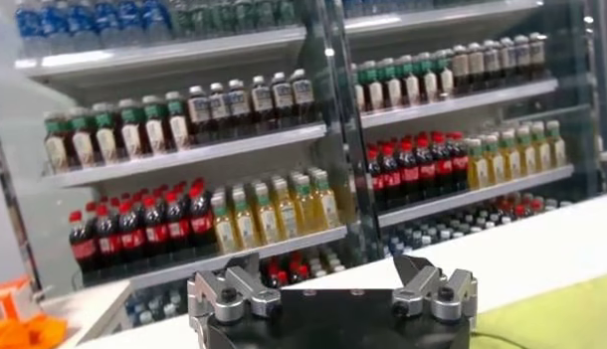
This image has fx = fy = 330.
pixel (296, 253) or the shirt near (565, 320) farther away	pixel (296, 253)
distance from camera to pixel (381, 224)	115.3 cm
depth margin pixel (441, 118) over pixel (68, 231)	42.5 cm
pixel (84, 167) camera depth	101.2 cm
